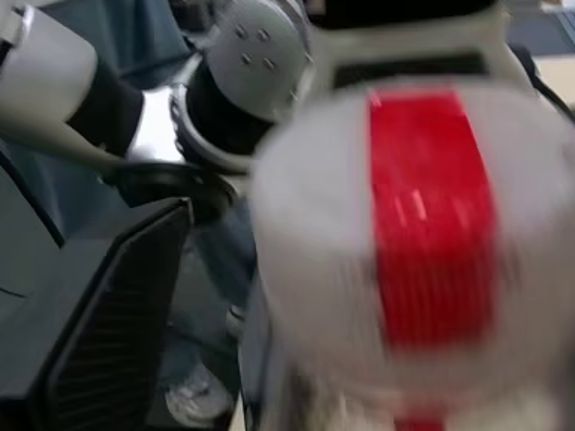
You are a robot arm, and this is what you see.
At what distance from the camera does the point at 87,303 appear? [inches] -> 2.8 in.
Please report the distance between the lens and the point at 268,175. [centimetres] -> 7.8 cm.
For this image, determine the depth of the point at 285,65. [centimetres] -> 24.3 cm.
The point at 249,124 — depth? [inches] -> 10.8 in.
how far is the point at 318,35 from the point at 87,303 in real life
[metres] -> 0.074 m.
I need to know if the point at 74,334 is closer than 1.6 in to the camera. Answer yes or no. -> No.
